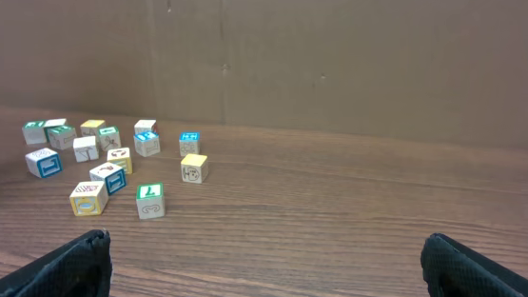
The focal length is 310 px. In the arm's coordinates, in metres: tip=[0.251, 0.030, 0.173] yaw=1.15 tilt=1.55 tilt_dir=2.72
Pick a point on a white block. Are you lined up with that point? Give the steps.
White block: at (149, 194)
Going straight down, the gripper lands: below the picture
Offset right in the picture ≈ -0.147 m
Offset up in the picture ≈ 0.229 m
Picture right, in the arm's axes = (cos(yaw), sin(yaw)) = (cos(1.15), sin(1.15)) = (0.408, 0.913)
Picture up, in the arm's axes = (-sin(yaw), cos(yaw)) = (-0.913, 0.408)
Move = offset right × picture right + offset up × picture up = -0.147 × (0.408, 0.913) + 0.229 × (-0.913, 0.408) = (-0.269, -0.041) m
Target = tip + move = (0.251, 0.030) + (-0.269, -0.041) = (-0.018, -0.011) m
Distance to move = √((-0.269)² + (-0.041)²) = 0.272 m
Lined up (within 0.02 m)? 0.272 ≥ 0.02, so no
